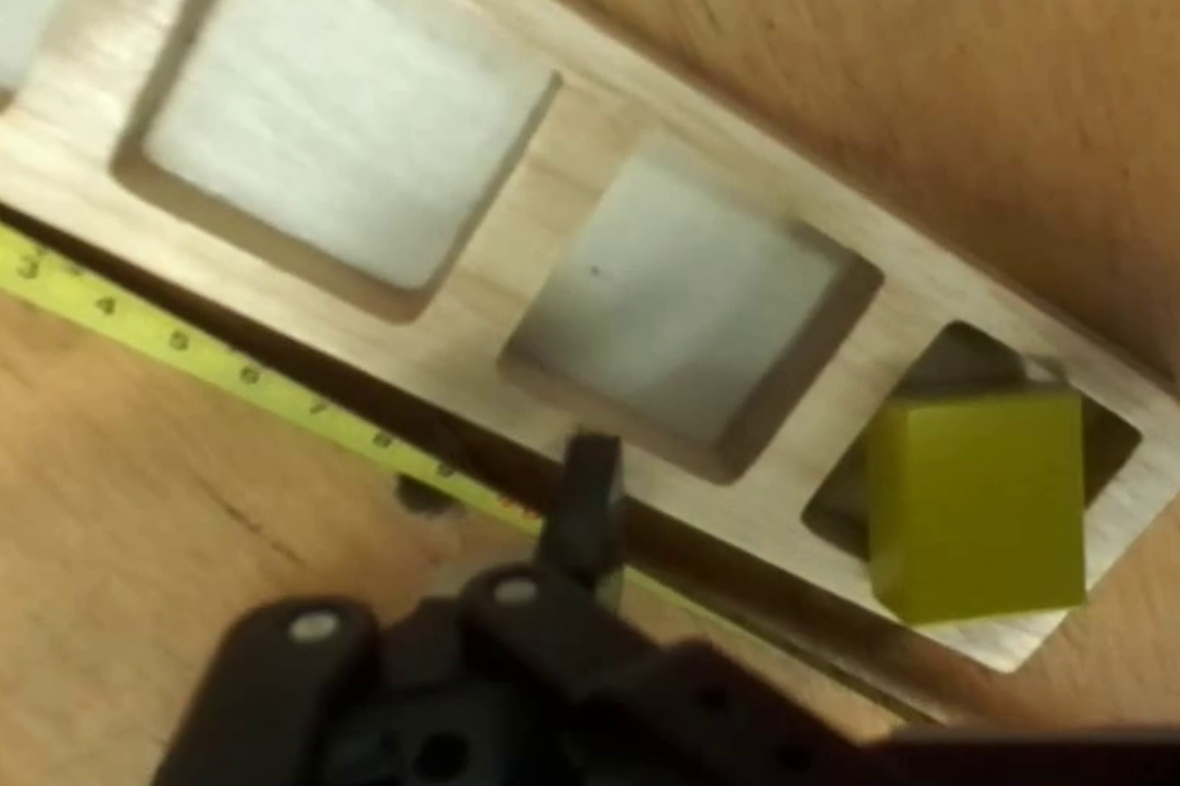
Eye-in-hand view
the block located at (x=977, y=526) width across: 3.0 centimeters
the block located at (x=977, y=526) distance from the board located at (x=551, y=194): 7.4 centimeters
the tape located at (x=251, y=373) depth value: 15.4 centimeters
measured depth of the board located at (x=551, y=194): 14.0 centimeters
